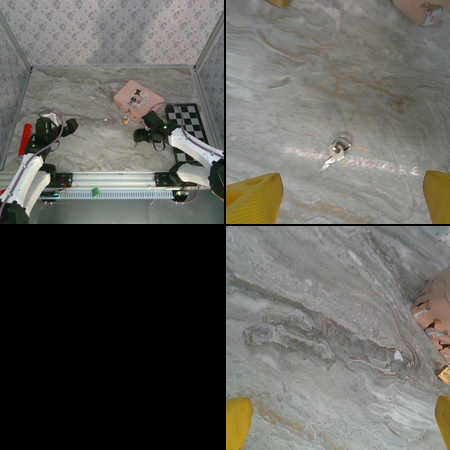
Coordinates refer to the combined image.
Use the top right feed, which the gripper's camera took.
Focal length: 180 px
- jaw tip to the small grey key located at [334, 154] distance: 2.6 inches
